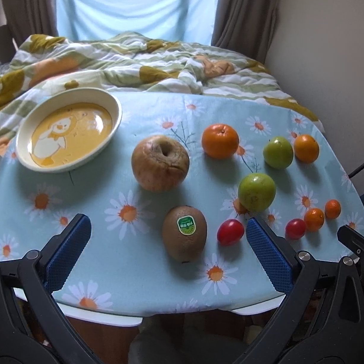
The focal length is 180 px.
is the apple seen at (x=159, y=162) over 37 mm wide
yes
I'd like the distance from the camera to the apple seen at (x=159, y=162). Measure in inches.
7.8
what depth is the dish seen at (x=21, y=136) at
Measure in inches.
9.6
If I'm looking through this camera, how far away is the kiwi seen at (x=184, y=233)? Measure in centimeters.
17.9
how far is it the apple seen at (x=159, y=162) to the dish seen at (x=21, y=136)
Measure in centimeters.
25.9
